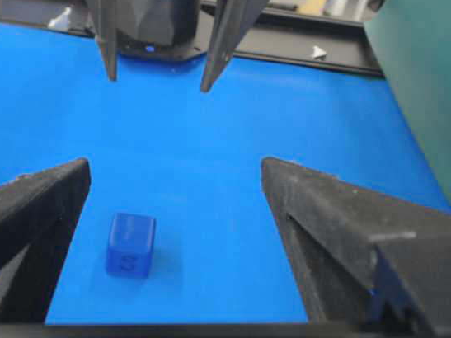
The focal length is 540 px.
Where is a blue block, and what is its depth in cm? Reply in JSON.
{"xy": [131, 239], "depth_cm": 43.4}
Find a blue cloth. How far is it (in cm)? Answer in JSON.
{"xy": [21, 99], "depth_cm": 63.0}
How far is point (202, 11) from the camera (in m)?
0.885
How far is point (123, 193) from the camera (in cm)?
53.7
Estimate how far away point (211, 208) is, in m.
0.539
